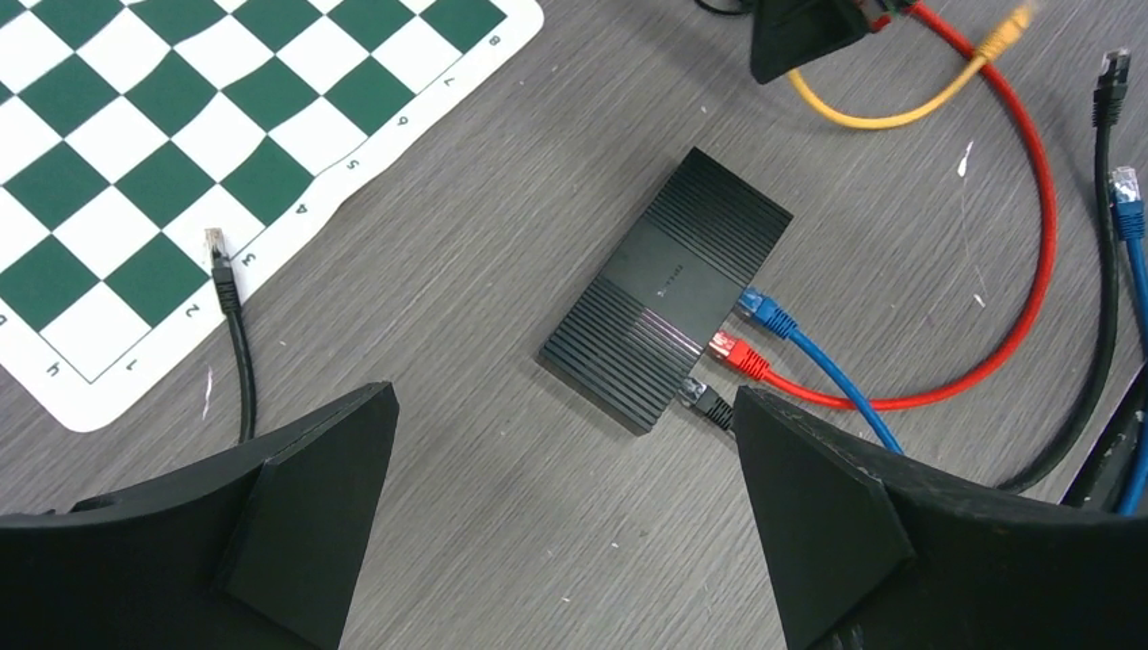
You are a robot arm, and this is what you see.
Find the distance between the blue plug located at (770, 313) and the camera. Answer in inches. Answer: Around 11.9 inches
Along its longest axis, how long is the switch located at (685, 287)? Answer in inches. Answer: Around 5.5 inches
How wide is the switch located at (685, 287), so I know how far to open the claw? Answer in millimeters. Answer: Around 64 millimeters
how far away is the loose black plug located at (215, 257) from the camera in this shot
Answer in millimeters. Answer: Around 287 millimeters
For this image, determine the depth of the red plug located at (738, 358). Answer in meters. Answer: Around 0.297 meters
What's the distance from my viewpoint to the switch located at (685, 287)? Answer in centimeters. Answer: Around 29.2 centimeters
